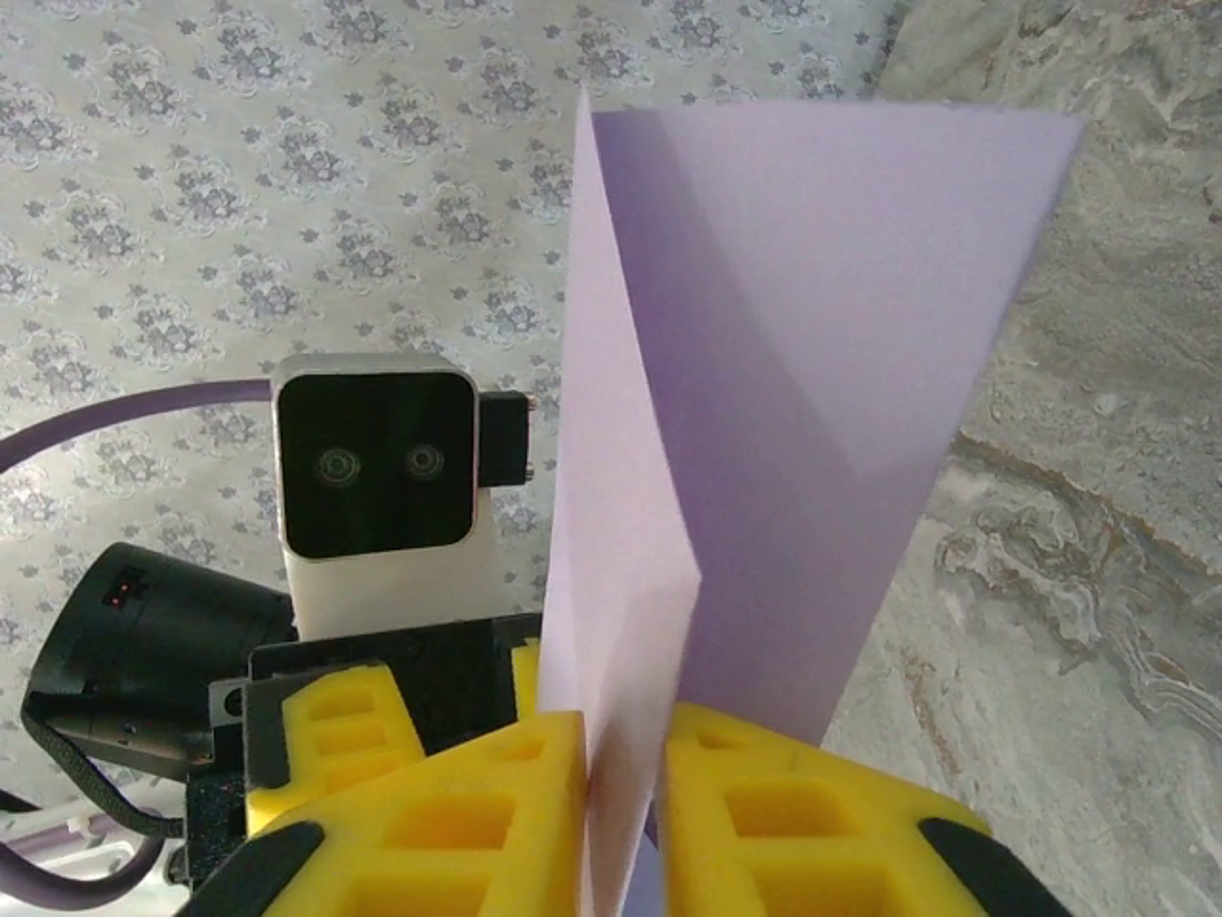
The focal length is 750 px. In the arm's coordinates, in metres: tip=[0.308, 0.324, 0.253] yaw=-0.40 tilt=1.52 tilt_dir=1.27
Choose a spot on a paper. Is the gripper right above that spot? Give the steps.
Paper: pixel (764, 383)
Going straight down, the gripper lands: right of the picture
Offset right in the picture ≈ 0.041 m, after correcting for the viewing angle (in raw pixels, the point is left of the landing spot)
Offset up in the picture ≈ 0.027 m
Picture right, in the arm's axes = (cos(yaw), sin(yaw)) = (cos(-0.40), sin(-0.40)) = (0.921, -0.389)
Picture up, in the arm's axes = (-sin(yaw), cos(yaw)) = (0.389, 0.921)
Move = offset right × picture right + offset up × picture up = 0.041 × (0.921, -0.389) + 0.027 × (0.389, 0.921) = (0.048, 0.009) m
New position = tip + move = (0.308, 0.324) + (0.048, 0.009) = (0.356, 0.333) m
Length of the move = √(0.048² + 0.009²) = 0.049 m
Lined up (within 0.02 m)? 0.049 ≥ 0.02, so no
